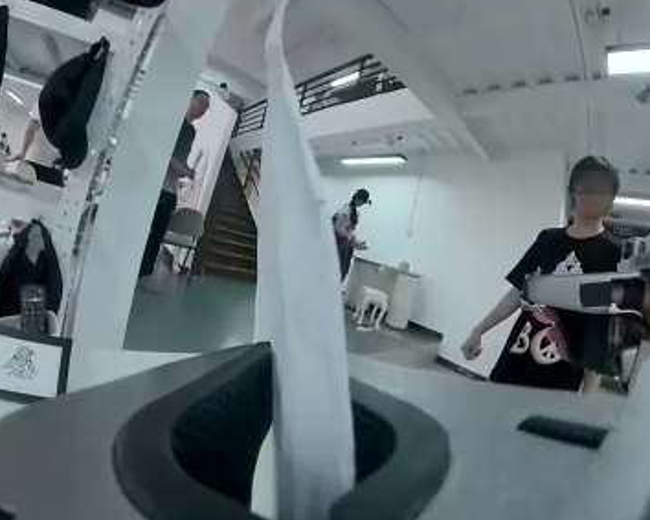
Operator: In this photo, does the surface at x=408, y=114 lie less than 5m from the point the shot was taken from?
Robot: Yep
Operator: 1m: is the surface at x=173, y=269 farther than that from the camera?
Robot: Yep
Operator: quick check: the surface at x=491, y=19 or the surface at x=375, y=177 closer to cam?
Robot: The surface at x=491, y=19
